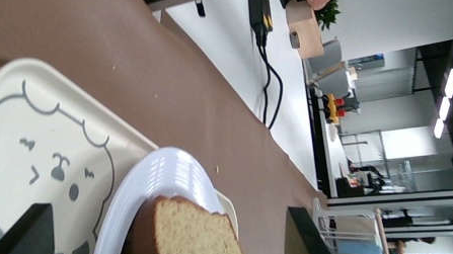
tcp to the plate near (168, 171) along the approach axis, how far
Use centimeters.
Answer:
The remaining forward travel before the fingers are even with the plate near (168, 171) is 13.7 cm.
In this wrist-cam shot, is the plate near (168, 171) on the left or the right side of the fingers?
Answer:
The plate near (168, 171) lies to the gripper's left.
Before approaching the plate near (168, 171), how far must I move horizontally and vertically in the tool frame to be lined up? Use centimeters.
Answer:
In gripper coordinates, pointing the fingers straight at the plate near (168, 171) calls for a shift of 1.1 cm to the left and 2.1 cm down.
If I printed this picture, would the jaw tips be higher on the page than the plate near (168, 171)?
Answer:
No.
